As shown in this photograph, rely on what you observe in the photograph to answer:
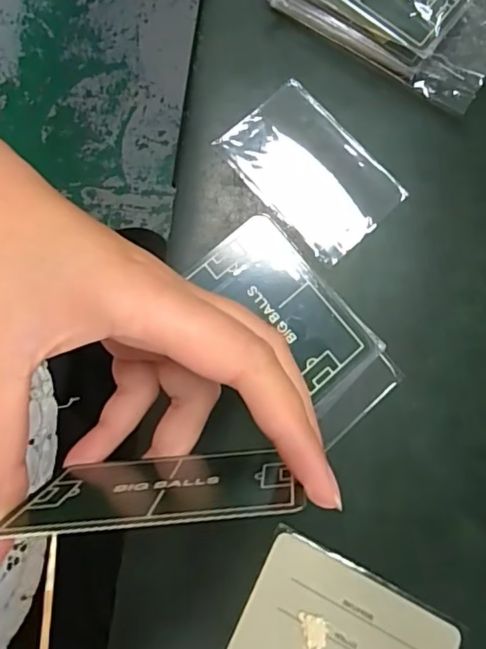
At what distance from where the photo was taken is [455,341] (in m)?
0.250

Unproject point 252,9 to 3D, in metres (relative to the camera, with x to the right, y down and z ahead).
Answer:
(0.005, -0.176, 0.259)

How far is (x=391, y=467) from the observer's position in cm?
25.1

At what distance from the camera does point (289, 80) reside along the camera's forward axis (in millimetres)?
254

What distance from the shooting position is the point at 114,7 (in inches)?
41.08

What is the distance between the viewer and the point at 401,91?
251mm

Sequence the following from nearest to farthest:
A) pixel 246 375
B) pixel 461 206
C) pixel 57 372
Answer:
pixel 246 375 → pixel 461 206 → pixel 57 372

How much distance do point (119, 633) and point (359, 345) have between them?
153 millimetres

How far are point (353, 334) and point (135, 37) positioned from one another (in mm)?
1039

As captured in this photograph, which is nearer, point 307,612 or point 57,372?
point 307,612

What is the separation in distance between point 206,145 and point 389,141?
95 millimetres

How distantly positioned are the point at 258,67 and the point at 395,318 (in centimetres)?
15.1

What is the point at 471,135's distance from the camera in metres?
0.247

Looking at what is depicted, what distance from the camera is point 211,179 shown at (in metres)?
0.262

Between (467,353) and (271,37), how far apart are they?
0.194 m

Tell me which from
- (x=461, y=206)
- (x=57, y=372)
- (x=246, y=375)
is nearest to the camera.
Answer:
(x=246, y=375)

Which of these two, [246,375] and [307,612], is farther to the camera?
[307,612]

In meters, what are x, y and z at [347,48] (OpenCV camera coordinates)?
(0.056, -0.148, 0.250)

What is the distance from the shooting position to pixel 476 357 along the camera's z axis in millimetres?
247

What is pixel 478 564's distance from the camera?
247mm

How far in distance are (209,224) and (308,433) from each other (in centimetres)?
13.1

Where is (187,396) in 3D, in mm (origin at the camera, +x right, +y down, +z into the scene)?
(-20, 23, 214)
